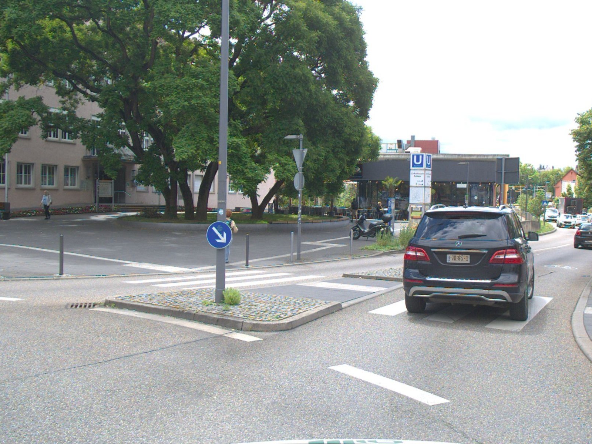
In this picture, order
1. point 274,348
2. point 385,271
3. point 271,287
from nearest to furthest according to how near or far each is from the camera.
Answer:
point 274,348 → point 271,287 → point 385,271

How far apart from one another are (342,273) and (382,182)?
29.5 metres

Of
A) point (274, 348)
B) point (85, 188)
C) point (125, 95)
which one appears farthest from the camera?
point (85, 188)

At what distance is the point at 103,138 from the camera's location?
30.6 m

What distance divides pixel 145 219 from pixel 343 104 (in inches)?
511

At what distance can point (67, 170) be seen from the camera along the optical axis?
44.2 metres

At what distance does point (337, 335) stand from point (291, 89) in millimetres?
20355

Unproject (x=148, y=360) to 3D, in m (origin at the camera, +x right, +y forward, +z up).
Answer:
(-1.56, 6.39, -1.39)

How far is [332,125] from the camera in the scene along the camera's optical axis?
99.3ft

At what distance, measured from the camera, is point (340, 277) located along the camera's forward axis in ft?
51.0

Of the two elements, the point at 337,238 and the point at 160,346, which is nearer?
the point at 160,346

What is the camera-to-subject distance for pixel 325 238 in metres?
28.3

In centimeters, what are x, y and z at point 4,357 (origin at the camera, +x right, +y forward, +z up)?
(-308, 649, -137)

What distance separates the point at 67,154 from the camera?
144ft

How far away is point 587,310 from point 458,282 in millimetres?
3149

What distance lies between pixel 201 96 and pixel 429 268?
57.7ft

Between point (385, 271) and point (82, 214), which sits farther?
point (82, 214)

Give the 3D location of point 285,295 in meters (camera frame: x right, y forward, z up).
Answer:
(-0.20, 11.76, -1.37)

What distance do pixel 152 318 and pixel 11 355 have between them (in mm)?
2535

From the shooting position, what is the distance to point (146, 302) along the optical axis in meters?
9.70

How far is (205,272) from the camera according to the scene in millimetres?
16396

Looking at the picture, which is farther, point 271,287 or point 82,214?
point 82,214

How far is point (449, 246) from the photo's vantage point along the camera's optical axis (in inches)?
345
